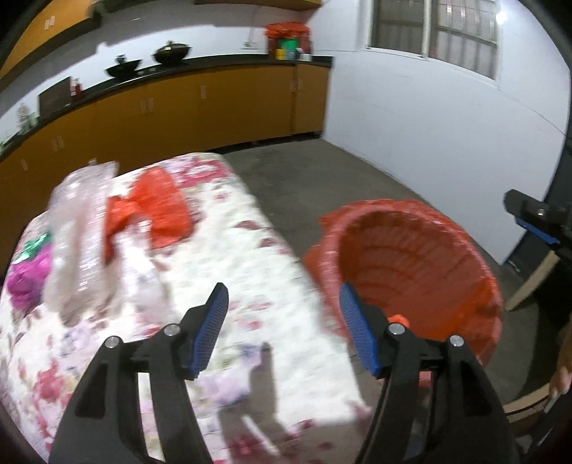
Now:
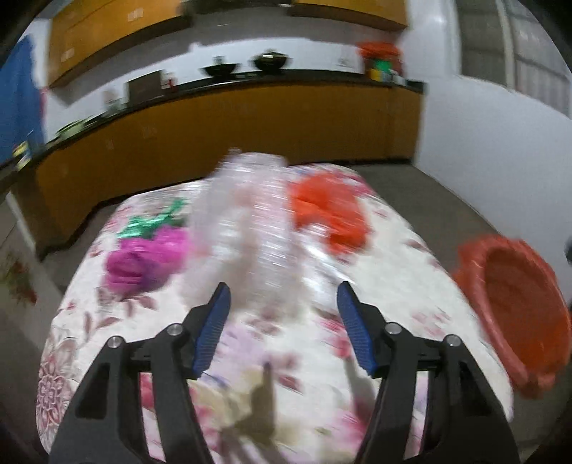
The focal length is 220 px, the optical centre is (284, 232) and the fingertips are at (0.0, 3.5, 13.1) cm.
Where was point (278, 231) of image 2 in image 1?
[93, 237]
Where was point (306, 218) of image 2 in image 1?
[128, 219]
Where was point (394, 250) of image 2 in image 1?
[221, 236]
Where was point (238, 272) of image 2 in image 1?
[69, 278]
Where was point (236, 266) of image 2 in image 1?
[67, 273]
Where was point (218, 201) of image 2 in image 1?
[56, 218]
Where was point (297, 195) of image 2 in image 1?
[128, 197]
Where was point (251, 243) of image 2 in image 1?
[75, 252]
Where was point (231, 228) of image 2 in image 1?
[62, 241]
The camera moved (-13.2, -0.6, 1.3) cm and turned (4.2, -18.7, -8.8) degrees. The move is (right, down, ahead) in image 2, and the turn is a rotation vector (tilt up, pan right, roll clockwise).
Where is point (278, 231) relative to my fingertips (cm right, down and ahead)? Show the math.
Same point in image 1: (93, 237)
Lens distortion: too large to triangulate
Depth by eye ≈ 20.8 cm
Right of the camera = (x - centre x) × depth / focal length = (278 - 284) × 20.8 / 220 = -0.6 cm
Down from the camera = (y - centre y) × depth / focal length = (231 - 232) × 20.8 / 220 = -0.1 cm
From the fingertips = (right, down, depth) - fingertips = (-0.6, -0.1, 20.8) - (0.0, 3.5, 13.1) = (-0.6, -3.6, 7.7) cm
If I closed now, would that point be between the fingertips? no
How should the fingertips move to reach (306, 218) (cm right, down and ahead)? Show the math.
Same point in image 1: (128, 219)
Lens distortion: too large to triangulate
Depth by eye ≈ 25.4 cm
Right of the camera = (x - centre x) × depth / focal length = (306 - 284) × 25.4 / 220 = 2.5 cm
Down from the camera = (y - centre y) × depth / focal length = (218 - 232) × 25.4 / 220 = -1.6 cm
From the fingertips = (right, down, depth) - fingertips = (2.5, -1.6, 25.4) - (0.0, 3.5, 13.1) = (2.5, -5.1, 12.3) cm
If I closed now, would that point be between the fingertips? no
